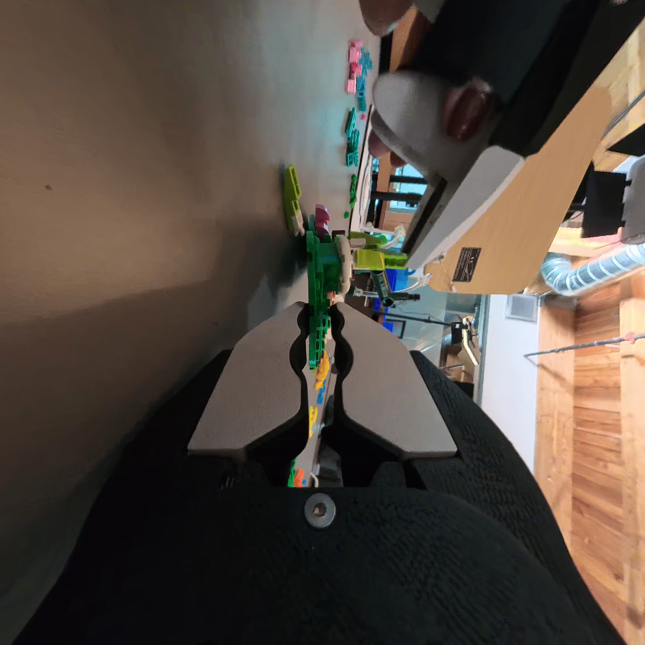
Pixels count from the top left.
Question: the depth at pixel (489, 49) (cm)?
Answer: Roughly 8.0 cm.

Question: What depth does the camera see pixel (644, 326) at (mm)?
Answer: About 2386 mm from the camera.

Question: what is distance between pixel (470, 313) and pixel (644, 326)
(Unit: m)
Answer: I'd say 1.961 m.

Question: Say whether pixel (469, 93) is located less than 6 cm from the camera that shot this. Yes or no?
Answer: no

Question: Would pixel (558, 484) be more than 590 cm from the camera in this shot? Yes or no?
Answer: no

